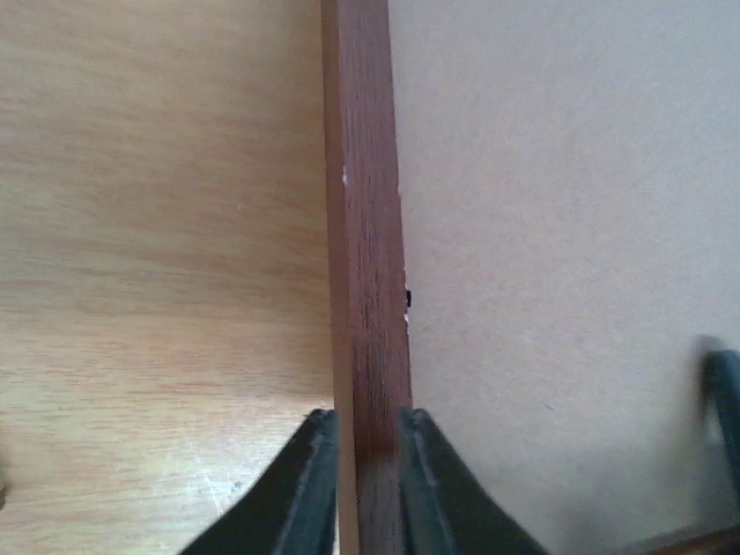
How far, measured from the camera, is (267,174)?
0.601ft

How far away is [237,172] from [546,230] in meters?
0.139

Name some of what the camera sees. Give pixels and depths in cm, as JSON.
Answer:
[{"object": "reddish-brown rail", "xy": [370, 231], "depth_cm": 11.0}]

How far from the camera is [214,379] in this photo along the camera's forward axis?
0.177 m

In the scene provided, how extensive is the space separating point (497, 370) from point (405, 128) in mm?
112

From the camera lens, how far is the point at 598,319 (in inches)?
8.43

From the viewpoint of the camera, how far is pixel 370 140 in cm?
11.5

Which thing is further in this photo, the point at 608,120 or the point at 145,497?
the point at 608,120

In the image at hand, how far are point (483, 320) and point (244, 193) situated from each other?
0.376ft

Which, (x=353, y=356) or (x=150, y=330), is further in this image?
(x=150, y=330)

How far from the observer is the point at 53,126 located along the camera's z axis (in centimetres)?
16.2

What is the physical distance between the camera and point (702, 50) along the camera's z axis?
0.775ft

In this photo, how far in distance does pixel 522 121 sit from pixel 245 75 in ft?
0.403

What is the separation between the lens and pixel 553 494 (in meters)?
0.201

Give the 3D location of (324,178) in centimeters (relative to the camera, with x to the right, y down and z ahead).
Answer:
(-1.8, -4.0, 19.0)

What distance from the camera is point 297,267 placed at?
0.187 meters

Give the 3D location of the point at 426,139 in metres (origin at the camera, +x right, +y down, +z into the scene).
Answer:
(0.026, -0.058, 0.193)

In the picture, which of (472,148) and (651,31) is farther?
(651,31)
